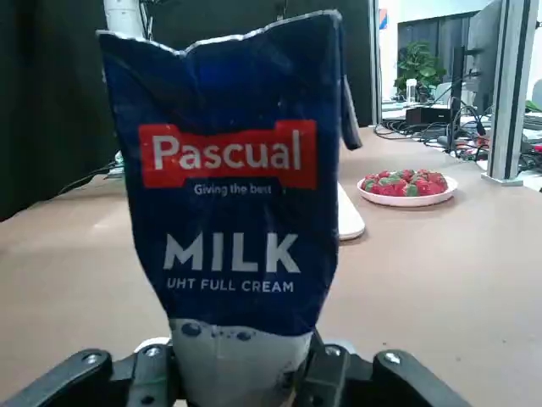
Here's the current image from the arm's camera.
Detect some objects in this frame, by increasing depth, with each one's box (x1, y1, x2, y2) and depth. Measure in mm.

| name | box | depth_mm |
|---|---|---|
| white tray | [337, 183, 365, 241] | 507 |
| plate | [357, 176, 458, 207] | 568 |
| metal post | [483, 0, 539, 186] | 579 |
| red strawberry | [427, 181, 443, 195] | 587 |
| red strawberry | [414, 179, 430, 196] | 598 |
| red strawberry | [379, 184, 395, 197] | 610 |
| red strawberry | [392, 179, 408, 197] | 616 |
| red strawberry | [428, 172, 447, 191] | 627 |
| red strawberry | [362, 180, 381, 194] | 635 |
| red strawberry | [397, 170, 415, 182] | 675 |
| black box | [406, 107, 451, 125] | 1318 |

